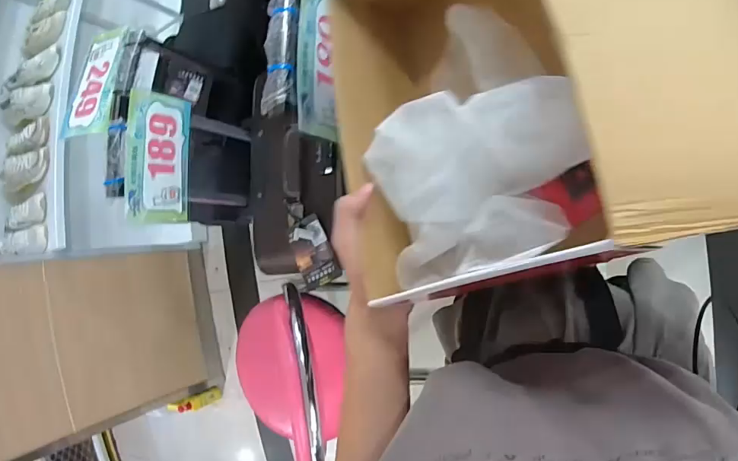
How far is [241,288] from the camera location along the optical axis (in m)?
2.045

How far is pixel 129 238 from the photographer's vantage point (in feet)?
5.490

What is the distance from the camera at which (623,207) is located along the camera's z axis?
226 mm

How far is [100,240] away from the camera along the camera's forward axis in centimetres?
163.5

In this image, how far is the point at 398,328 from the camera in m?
0.411

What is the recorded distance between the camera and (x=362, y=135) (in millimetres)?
419

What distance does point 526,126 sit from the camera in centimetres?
32.6

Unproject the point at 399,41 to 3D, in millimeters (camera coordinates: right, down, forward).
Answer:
(24, -201, 471)

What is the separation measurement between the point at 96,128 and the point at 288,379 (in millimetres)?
584

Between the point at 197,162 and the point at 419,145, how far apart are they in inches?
28.63

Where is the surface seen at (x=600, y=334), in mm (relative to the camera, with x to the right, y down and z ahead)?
(222, 97, 405)

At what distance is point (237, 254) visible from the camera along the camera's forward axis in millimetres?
2054

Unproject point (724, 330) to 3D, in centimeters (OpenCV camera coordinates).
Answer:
(117.3, 30.0, 120.9)

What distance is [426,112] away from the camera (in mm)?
349
